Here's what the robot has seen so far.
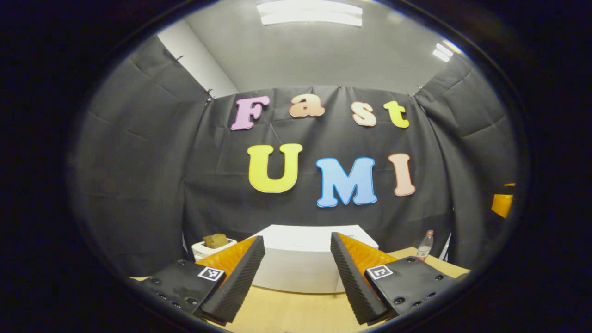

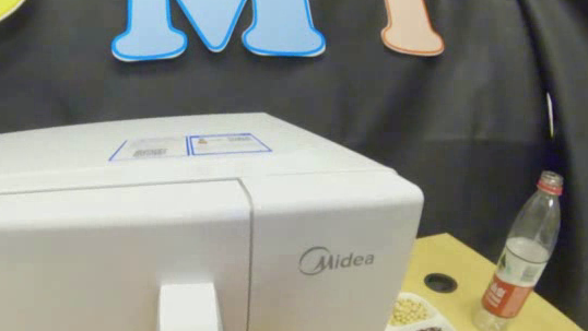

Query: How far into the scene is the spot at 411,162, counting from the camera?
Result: 68.0 centimetres
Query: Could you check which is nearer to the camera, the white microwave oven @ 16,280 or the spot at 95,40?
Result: the white microwave oven @ 16,280
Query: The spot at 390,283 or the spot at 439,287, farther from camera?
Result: the spot at 439,287
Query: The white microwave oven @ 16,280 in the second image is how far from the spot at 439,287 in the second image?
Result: 55.5 centimetres
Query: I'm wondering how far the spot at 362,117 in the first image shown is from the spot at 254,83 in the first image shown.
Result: 246.3 centimetres
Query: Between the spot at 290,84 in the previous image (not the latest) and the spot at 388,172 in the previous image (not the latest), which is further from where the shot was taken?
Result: the spot at 290,84 in the previous image (not the latest)
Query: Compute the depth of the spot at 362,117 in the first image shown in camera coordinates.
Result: 96.2 centimetres
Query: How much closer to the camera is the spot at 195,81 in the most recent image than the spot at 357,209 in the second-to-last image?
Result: 24.4 centimetres
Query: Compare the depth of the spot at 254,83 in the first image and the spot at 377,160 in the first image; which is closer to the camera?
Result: the spot at 377,160 in the first image
